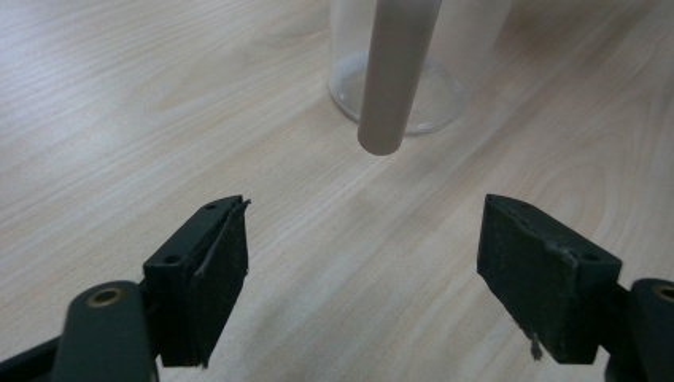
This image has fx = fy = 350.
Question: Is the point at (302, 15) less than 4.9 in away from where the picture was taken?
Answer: Nope.

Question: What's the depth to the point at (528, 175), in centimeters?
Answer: 16.3 cm.

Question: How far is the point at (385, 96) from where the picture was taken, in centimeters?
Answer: 11.9 cm.

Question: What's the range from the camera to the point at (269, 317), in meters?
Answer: 0.119 m.

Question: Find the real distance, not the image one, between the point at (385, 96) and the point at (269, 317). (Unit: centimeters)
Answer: 8.7 cm.

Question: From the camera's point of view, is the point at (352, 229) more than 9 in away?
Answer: Nope.

